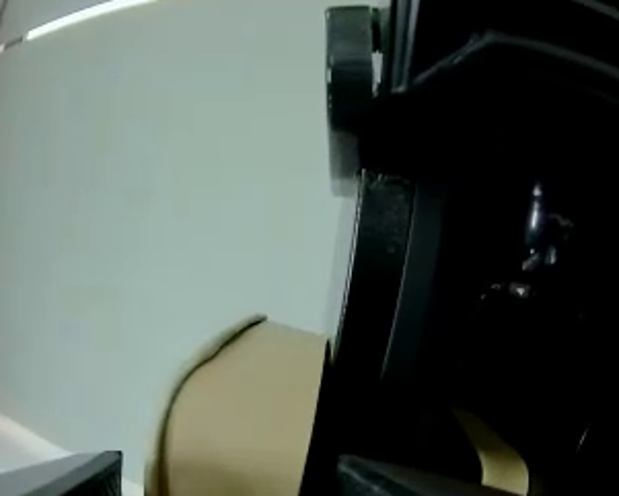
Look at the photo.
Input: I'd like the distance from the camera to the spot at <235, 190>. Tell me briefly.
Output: 31.9in.
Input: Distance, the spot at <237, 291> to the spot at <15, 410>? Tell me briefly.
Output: It's about 47.3in.
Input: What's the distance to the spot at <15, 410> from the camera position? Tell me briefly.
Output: Maybe 32.5in.
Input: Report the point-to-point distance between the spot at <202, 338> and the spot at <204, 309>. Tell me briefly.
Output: It comes to 3.3in.
